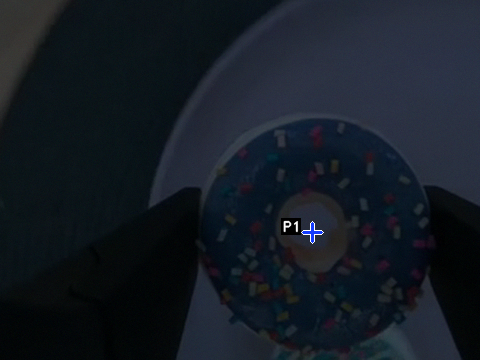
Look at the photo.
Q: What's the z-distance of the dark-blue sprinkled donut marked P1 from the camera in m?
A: 0.096 m
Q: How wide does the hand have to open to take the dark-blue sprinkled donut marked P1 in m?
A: 0.046 m
